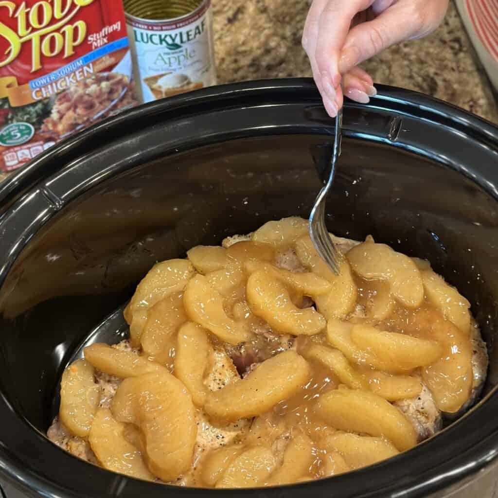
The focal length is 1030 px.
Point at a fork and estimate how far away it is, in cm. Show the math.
Position in the image: (319, 209)
Edge pixels: (330, 268), (340, 109)
Size in the image = sqrt((340 - 330)^2 + (268 - 109)^2) = 159 px
Physical size ≈ 12.5 cm
Depth = focal length * physical size / size in the image = 1030 * 12.5 / 159 = 81.0 cm
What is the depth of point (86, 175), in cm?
77.9
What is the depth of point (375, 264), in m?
0.824
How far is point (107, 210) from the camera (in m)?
0.799
